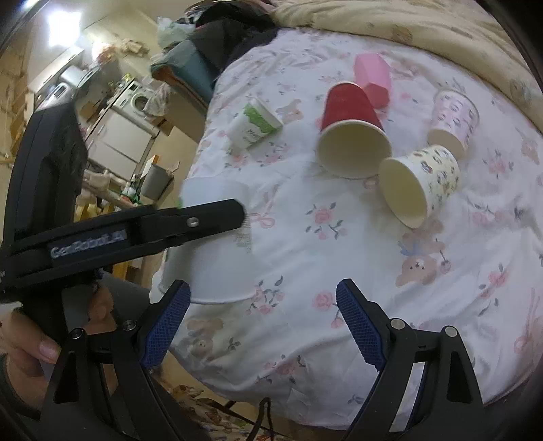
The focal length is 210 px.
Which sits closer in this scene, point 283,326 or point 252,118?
point 283,326

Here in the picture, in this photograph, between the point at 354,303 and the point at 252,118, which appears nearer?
the point at 354,303

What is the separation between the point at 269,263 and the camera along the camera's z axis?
0.247 meters

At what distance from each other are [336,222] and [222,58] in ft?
2.323

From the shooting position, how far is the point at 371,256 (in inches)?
7.52

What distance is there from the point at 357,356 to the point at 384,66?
40.3cm

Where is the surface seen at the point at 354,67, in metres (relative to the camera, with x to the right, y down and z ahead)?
(0.159, -0.275, 0.260)

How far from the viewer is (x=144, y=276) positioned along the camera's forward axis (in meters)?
1.284

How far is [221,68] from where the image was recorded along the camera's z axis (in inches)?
20.98

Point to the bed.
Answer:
(441, 305)

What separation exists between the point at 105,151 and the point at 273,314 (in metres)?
2.632

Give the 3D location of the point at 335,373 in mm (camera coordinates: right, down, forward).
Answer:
(67, 137, 149)

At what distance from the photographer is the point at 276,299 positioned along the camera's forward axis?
0.221m

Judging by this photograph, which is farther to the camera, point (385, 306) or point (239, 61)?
point (239, 61)

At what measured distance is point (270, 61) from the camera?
45.6cm

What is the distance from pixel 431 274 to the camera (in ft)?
0.473

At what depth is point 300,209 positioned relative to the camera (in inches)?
10.16

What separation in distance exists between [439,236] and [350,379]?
0.532ft
